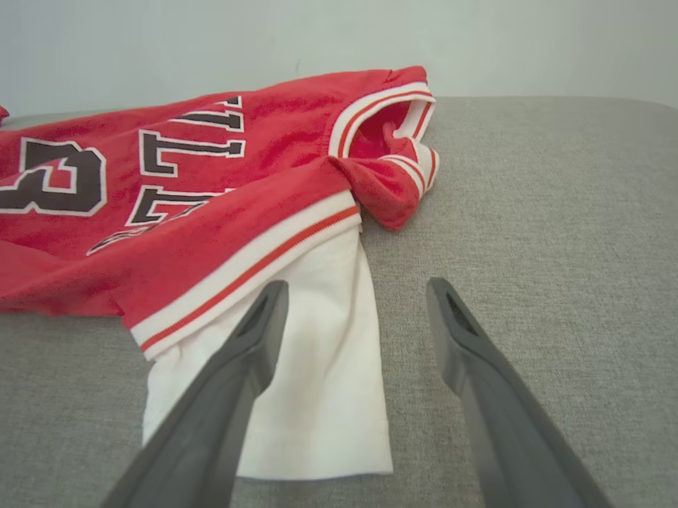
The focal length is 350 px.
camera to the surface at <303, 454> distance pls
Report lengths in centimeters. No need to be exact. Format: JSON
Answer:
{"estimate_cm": 12}
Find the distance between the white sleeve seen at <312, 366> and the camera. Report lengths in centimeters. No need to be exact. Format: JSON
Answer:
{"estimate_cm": 14}
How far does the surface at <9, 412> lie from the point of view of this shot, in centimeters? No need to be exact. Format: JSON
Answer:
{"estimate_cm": 15}
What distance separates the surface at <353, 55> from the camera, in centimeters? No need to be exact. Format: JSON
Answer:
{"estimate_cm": 57}
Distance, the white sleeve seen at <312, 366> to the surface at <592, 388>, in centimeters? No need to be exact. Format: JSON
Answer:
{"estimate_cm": 12}
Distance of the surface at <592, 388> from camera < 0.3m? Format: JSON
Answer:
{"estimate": true}
